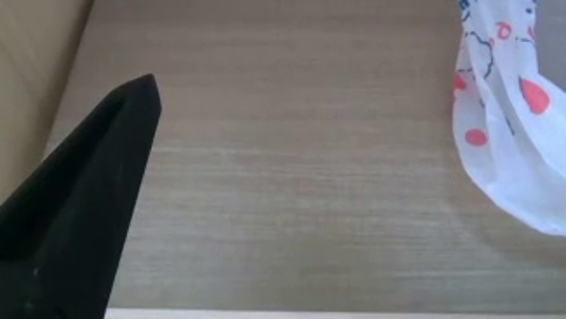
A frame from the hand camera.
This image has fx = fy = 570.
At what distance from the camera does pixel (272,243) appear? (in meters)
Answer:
It's 0.401 meters away.
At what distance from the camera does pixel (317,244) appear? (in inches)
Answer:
I'd say 15.7 inches.
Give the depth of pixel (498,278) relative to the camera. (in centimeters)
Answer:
Estimated at 38.4 centimeters.
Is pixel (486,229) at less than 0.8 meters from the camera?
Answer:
yes
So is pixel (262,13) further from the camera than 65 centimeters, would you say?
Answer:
no
